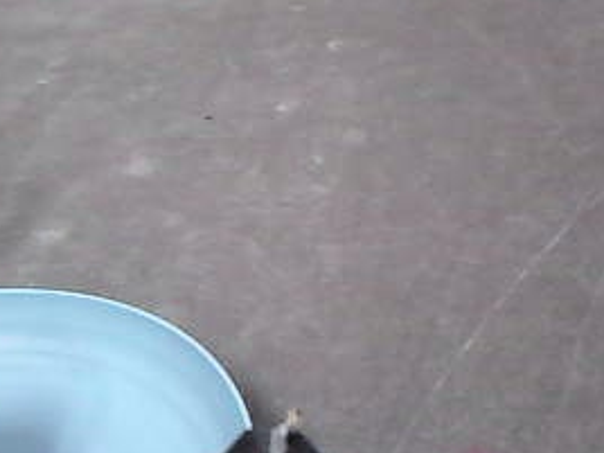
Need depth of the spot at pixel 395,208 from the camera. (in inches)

16.5 in, roughly.

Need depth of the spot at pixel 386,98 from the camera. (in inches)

20.1 in, roughly.

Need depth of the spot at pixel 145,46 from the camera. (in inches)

24.0 in, roughly.

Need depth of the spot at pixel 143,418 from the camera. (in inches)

12.4 in, roughly.

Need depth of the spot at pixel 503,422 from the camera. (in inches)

12.1 in, roughly.

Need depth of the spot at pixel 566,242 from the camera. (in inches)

15.1 in, roughly.

